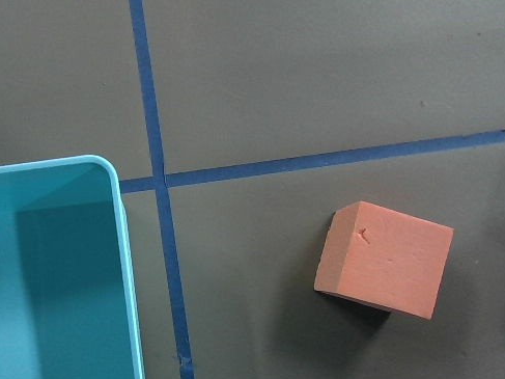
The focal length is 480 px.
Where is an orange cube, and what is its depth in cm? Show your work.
Pixel: (385, 255)
Edge pixels: (326, 242), (441, 274)
Span in pixels = √((441 − 326)² + (274 − 242)²) = 119 px
True span ≈ 7.8 cm
Depth = focal length × true span / span in pixels = 480 × 7.8 / 119 = 31.5 cm
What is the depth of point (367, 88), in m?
0.370
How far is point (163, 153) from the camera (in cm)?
36.4
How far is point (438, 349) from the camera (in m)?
0.364
